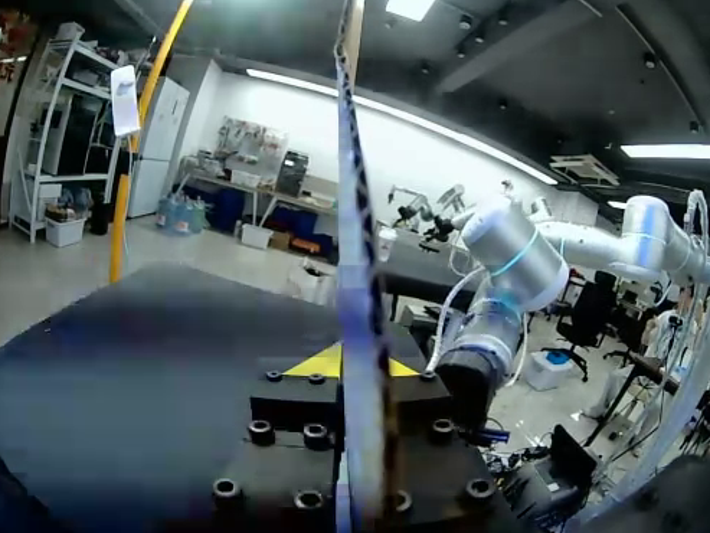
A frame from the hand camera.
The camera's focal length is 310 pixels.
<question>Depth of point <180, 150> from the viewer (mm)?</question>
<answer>3745mm from the camera.</answer>
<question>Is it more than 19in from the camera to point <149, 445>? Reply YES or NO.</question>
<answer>NO</answer>
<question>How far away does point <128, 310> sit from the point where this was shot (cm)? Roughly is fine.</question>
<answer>42cm or so.</answer>
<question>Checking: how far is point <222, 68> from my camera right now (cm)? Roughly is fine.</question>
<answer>Depth: 399cm.</answer>
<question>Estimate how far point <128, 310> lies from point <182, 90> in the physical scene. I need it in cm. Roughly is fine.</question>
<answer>About 431cm.</answer>
